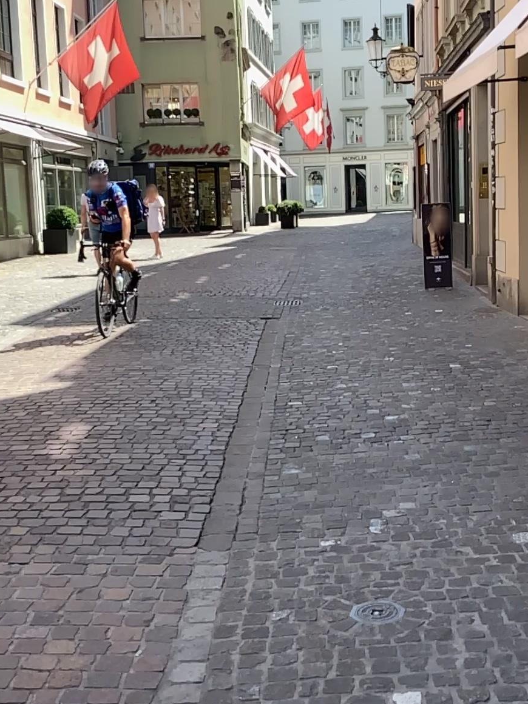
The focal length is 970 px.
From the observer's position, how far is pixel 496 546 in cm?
395

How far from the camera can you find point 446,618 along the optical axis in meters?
3.36

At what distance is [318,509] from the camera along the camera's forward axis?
14.9 ft

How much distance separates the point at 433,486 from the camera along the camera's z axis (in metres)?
4.74

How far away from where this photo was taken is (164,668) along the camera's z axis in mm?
3182

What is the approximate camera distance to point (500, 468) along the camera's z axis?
4.92 meters

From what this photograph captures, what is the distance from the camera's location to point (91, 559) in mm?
4046
